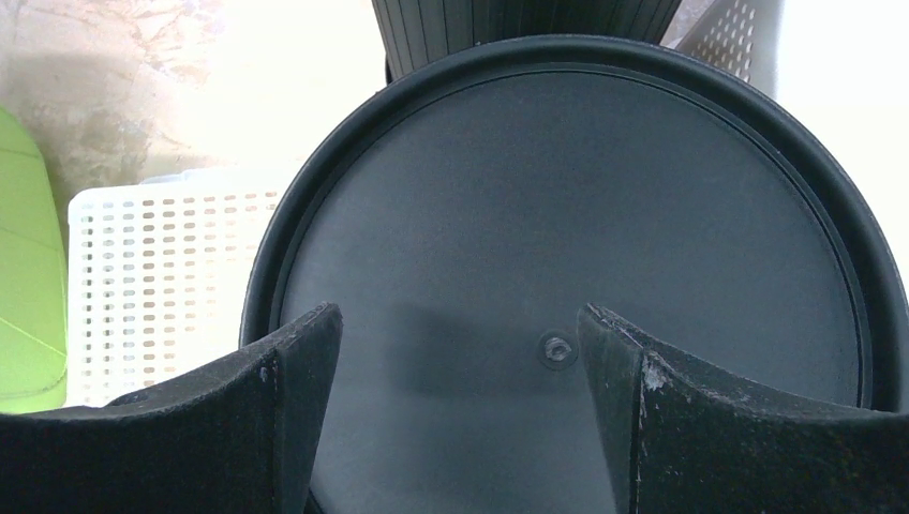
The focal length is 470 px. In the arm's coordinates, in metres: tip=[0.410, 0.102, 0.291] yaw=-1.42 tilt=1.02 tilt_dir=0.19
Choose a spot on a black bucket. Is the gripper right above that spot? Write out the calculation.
Black bucket: pixel (569, 171)
Going straight down, the gripper lands at: (464, 314)
Gap right in the picture ≈ 0.041 m
Gap up in the picture ≈ 0.055 m
Picture right, in the arm's axes = (cos(yaw), sin(yaw)) = (cos(-1.42), sin(-1.42)) = (0.150, -0.989)
Picture up, in the arm's axes = (-sin(yaw), cos(yaw)) = (0.989, 0.150)
Move = gap right × picture right + gap up × picture up = 0.041 × (0.150, -0.989) + 0.055 × (0.989, 0.150) = (0.061, -0.032) m
Target = tip + move = (0.410, 0.102) + (0.061, -0.032) = (0.471, 0.070) m
Distance to move = √(0.061² + (-0.032)²) = 0.069 m
Lined up (within 0.02 m)? 0.069 ≥ 0.02, so no
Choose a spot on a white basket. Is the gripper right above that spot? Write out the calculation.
White basket: pixel (165, 238)
Going straight down, the gripper lands at: (464, 314)
Gap right in the picture ≈ -0.234 m
Gap up in the picture ≈ 0.060 m
Picture right, in the arm's axes = (cos(yaw), sin(yaw)) = (cos(-1.42), sin(-1.42)) = (0.150, -0.989)
Picture up, in the arm's axes = (-sin(yaw), cos(yaw)) = (0.989, 0.150)
Move = gap right × picture right + gap up × picture up = -0.234 × (0.150, -0.989) + 0.060 × (0.989, 0.150) = (0.024, 0.240) m
Target = tip + move = (0.410, 0.102) + (0.024, 0.240) = (0.434, 0.342) m
Distance to move = √(0.024² + 0.240²) = 0.241 m
Lined up (within 0.02 m)? 0.241 ≥ 0.02, so no
